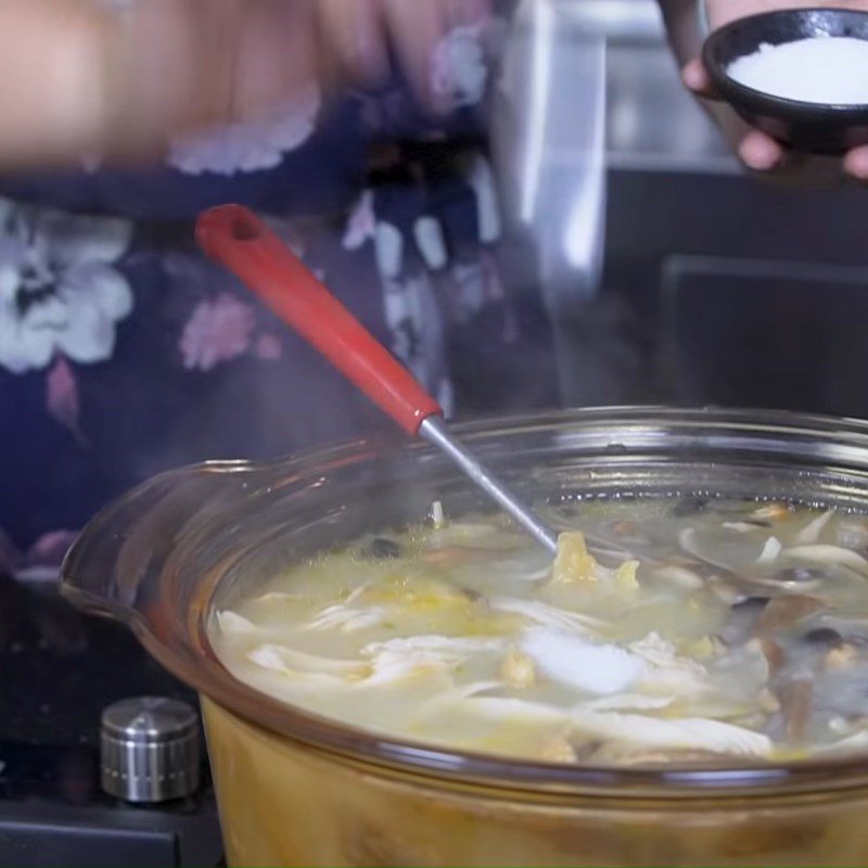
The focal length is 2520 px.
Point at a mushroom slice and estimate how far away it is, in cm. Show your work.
Location: (784, 613)
Edges: (752, 632), (817, 598)
Apparent span = √((817 - 752)² + (632 - 598)²) = 73 px
Actual span ≈ 2.5 cm
Distance from the camera = focal length · actual span / apparent span = 2520 · 2.5 / 73 = 86.3 cm
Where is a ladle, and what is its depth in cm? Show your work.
Location: (343, 342)
Edges: (206, 212), (554, 547)
Apparent span = √((554 - 206)² + (547 - 212)²) = 483 px
Actual span ≈ 16.8 cm
Distance from the camera = focal length · actual span / apparent span = 2520 · 16.8 / 483 = 87.7 cm
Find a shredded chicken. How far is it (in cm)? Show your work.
Location: (672, 734)
Edges: (572, 720), (769, 744)
Apparent span = √((769 - 572)² + (744 - 720)²) = 198 px
Actual span ≈ 5.8 cm
Distance from the camera = focal length · actual span / apparent span = 2520 · 5.8 / 198 = 73.8 cm
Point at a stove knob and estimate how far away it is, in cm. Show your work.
Location: (150, 750)
Edges: (145, 697), (153, 801)
Apparent span = √((153 - 145)² + (801 - 697)²) = 104 px
Actual span ≈ 3.4 cm
Distance from the camera = focal length · actual span / apparent span = 2520 · 3.4 / 104 = 82.4 cm
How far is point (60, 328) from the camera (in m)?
1.063
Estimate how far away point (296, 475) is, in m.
0.862
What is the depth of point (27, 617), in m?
0.998
